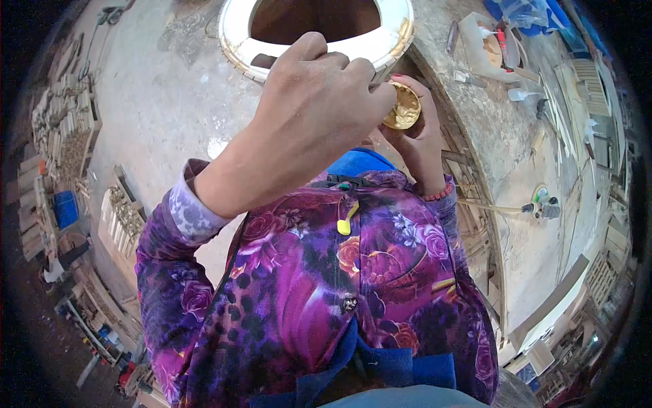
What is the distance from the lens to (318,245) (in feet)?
0.610

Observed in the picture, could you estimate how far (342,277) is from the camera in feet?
0.560

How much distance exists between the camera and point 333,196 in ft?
0.760

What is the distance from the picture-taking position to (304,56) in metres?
0.103

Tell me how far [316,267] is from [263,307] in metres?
0.057

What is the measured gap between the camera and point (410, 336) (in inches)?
5.63

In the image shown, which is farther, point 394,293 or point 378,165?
point 378,165

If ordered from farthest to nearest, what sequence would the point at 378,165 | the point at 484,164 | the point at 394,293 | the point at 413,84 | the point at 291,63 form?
the point at 484,164, the point at 378,165, the point at 413,84, the point at 394,293, the point at 291,63

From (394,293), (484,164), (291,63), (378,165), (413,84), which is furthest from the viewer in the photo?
(484,164)

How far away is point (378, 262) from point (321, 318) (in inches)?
2.70

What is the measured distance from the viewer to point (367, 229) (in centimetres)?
19.7

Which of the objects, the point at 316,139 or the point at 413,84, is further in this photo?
the point at 413,84

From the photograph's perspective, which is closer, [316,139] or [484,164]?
[316,139]

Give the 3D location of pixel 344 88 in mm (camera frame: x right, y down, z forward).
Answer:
(12, -71, 109)

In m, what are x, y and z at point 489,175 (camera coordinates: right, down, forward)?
(0.418, -0.086, 0.405)

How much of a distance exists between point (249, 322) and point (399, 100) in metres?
0.279

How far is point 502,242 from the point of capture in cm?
46.2

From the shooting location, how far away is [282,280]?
0.167m

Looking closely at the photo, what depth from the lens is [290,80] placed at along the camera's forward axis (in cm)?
10.3

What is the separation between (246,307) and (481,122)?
1.877 feet

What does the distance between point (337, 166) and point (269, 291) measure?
217 mm

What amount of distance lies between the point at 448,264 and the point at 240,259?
0.678 ft

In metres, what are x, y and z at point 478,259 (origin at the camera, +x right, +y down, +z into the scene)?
(1.304, 0.424, 1.384)
